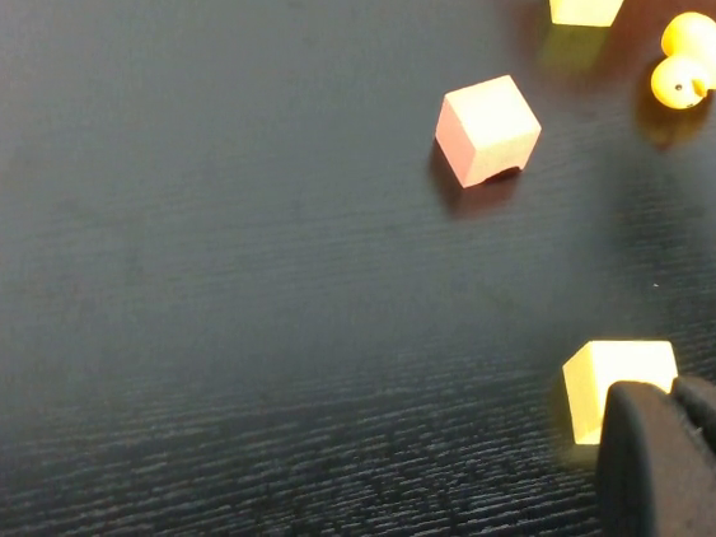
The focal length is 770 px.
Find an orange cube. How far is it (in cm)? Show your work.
Pixel: (488, 129)
Opposite edges: (441, 145), (533, 115)
Size in the image = √((533 - 441)² + (145 - 115)²) = 97 px
Actual size ≈ 5.2 cm
Depth = focal length × actual size / size in the image = 770 × 5.2 / 97 = 41.3 cm
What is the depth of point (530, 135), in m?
0.392
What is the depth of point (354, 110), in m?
0.439
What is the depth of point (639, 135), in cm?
44.0
